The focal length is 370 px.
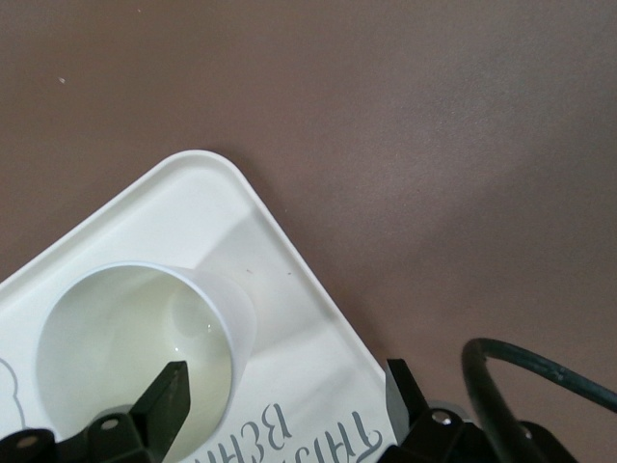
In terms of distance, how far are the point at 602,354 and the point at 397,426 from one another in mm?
150

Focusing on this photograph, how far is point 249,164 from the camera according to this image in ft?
0.723

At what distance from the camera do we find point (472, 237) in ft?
0.690

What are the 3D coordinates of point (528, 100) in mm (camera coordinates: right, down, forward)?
(124, -75, 211)

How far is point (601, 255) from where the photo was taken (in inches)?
8.08

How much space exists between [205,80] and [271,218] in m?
0.095

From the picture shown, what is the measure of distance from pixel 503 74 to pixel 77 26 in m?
0.259

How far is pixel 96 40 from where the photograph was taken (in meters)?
0.229

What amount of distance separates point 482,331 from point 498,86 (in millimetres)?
140

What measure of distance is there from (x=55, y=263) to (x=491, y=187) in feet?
0.847

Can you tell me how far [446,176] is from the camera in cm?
21.3

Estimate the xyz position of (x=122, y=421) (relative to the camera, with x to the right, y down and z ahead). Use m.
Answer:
(-0.055, 0.055, 0.108)

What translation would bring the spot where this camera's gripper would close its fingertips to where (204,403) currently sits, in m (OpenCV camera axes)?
(-0.041, 0.023, 0.016)

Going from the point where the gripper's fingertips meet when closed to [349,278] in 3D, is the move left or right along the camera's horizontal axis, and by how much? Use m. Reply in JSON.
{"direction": "right", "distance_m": 0.033}

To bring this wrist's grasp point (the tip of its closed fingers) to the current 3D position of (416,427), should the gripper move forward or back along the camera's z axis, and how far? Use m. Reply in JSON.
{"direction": "back", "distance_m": 0.061}

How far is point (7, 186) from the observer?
22.9 cm

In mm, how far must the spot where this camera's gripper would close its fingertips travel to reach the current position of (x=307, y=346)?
50

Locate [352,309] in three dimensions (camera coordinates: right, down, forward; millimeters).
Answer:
(24, 44, 214)

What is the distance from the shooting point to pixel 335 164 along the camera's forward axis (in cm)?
21.7

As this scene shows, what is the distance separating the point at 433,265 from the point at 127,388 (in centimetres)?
16.9

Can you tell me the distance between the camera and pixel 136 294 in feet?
0.609

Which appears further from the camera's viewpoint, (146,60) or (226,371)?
(146,60)

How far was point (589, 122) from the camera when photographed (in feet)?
0.683
